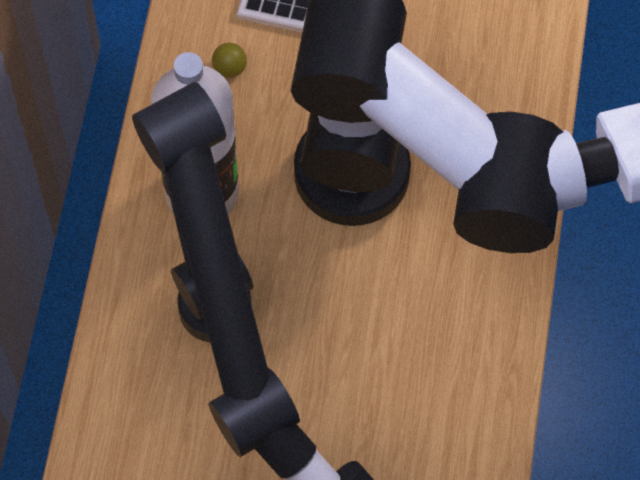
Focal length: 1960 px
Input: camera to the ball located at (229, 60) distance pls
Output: 7.7 feet
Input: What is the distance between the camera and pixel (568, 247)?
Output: 10.5 feet
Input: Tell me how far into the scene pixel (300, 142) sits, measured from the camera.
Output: 7.6 feet
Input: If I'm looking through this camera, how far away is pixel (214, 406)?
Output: 6.4 feet
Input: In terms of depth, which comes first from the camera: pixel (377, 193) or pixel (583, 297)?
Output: pixel (377, 193)
